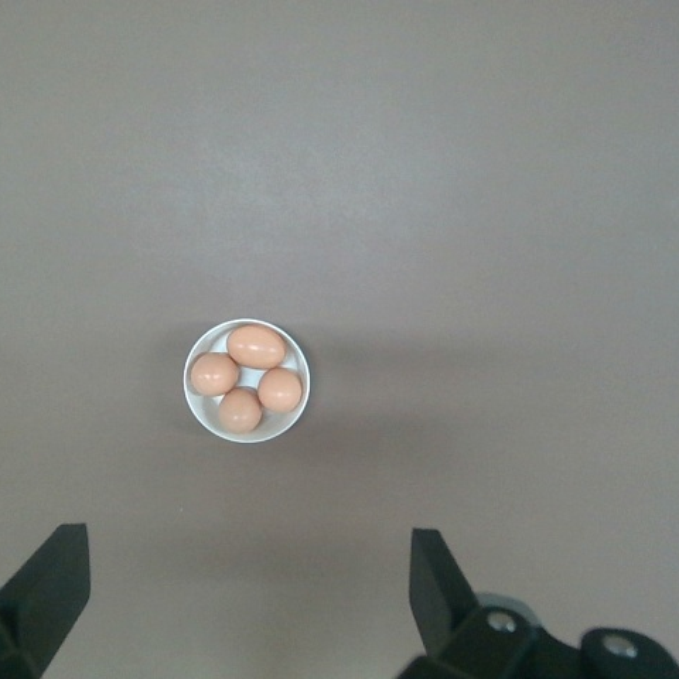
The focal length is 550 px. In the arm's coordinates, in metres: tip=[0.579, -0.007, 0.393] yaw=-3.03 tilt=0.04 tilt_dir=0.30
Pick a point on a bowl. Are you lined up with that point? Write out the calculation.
Bowl: at (276, 423)
Going straight down, the gripper lands at: (291, 354)
Gap right in the picture ≈ -0.014 m
Gap up in the picture ≈ -0.064 m
Picture right, in the arm's axes = (cos(yaw), sin(yaw)) = (cos(-3.03), sin(-3.03)) = (-0.994, -0.111)
Picture up, in the arm's axes = (-sin(yaw), cos(yaw)) = (0.111, -0.994)
Move = gap right × picture right + gap up × picture up = -0.014 × (-0.994, -0.111) + (-0.064) × (0.111, -0.994) = (0.007, 0.065) m
Target = tip + move = (0.579, -0.007) + (0.007, 0.065) = (0.586, 0.058) m
Distance to move = √(0.007² + 0.065²) = 0.065 m
Lined up (within 0.02 m)? 0.065 ≥ 0.02, so no
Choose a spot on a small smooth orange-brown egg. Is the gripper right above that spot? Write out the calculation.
Small smooth orange-brown egg: at (279, 385)
Going straight down, the gripper lands at: (291, 354)
Gap right in the picture ≈ -0.011 m
Gap up in the picture ≈ -0.024 m
Picture right, in the arm's axes = (cos(yaw), sin(yaw)) = (cos(-3.03), sin(-3.03)) = (-0.994, -0.111)
Picture up, in the arm's axes = (-sin(yaw), cos(yaw)) = (0.111, -0.994)
Move = gap right × picture right + gap up × picture up = -0.011 × (-0.994, -0.111) + (-0.024) × (0.111, -0.994) = (0.008, 0.025) m
Target = tip + move = (0.579, -0.007) + (0.008, 0.025) = (0.587, 0.018) m
Distance to move = √(0.008² + 0.025²) = 0.026 m
Lined up (within 0.02 m)? 0.026 ≥ 0.02, so no
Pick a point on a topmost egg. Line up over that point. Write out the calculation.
Topmost egg: at (256, 347)
Going straight down, the gripper lands at: (291, 354)
Gap right in the picture ≈ -0.031 m
Gap up in the picture ≈ 0.012 m
Picture right, in the arm's axes = (cos(yaw), sin(yaw)) = (cos(-3.03), sin(-3.03)) = (-0.994, -0.111)
Picture up, in the arm's axes = (-sin(yaw), cos(yaw)) = (0.111, -0.994)
Move = gap right × picture right + gap up × picture up = -0.031 × (-0.994, -0.111) + 0.012 × (0.111, -0.994) = (0.032, -0.008) m
Target = tip + move = (0.579, -0.007) + (0.032, -0.008) = (0.611, -0.015) m
Distance to move = √(0.032² + (-0.008)²) = 0.033 m
Already lined up (within 0.02 m)? 0.033 ≥ 0.02, so no
